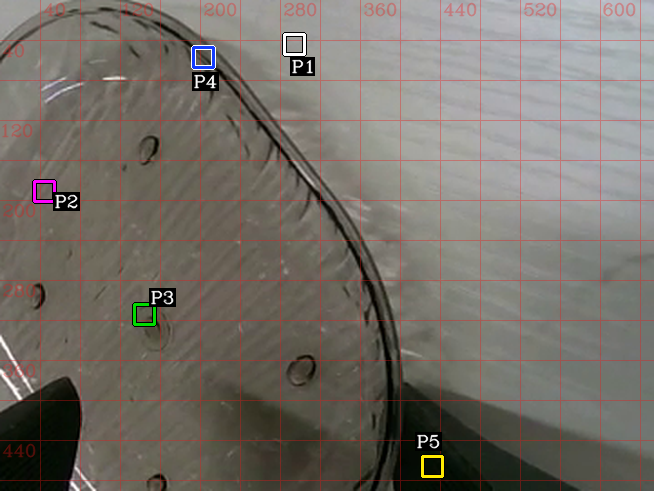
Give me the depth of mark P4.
Approximately 16.2 cm
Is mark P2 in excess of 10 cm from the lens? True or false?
True
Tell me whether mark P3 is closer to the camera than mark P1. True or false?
False
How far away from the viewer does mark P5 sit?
Approximately 10.9 cm
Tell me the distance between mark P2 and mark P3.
Approximately 4.6 cm
